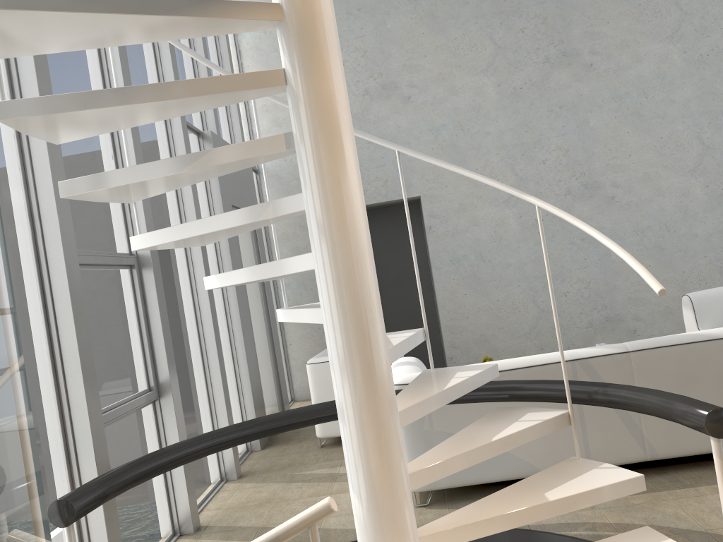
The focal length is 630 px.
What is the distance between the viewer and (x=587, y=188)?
6970mm

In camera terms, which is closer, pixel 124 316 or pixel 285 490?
pixel 124 316

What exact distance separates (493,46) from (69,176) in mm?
5361

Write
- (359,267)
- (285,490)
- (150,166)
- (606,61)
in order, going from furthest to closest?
(606,61), (285,490), (150,166), (359,267)

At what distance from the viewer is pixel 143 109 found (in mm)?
2040

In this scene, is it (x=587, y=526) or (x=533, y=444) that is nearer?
(x=587, y=526)

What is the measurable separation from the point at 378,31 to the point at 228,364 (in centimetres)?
425

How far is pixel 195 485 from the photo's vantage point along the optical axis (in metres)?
3.98

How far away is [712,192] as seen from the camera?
687cm

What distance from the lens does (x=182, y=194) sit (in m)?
4.49

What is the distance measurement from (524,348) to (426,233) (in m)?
1.70

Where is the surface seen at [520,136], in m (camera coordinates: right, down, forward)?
(1.78, -1.51, 7.02)

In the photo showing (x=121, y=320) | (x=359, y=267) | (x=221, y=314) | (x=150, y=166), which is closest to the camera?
(x=359, y=267)

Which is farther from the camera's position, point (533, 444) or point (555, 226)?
point (555, 226)

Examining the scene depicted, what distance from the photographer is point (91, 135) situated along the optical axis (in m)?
2.24

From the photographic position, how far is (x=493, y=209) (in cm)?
704

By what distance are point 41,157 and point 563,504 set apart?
8.22 feet

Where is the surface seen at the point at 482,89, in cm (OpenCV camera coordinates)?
(136, -205, 705)

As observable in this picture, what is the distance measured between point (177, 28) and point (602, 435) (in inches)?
111

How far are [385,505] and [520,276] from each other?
17.7ft

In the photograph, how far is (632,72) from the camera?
693cm

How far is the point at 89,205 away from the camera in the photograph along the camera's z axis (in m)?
3.19

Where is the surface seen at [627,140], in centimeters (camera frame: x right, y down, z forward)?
(295, -145, 694)
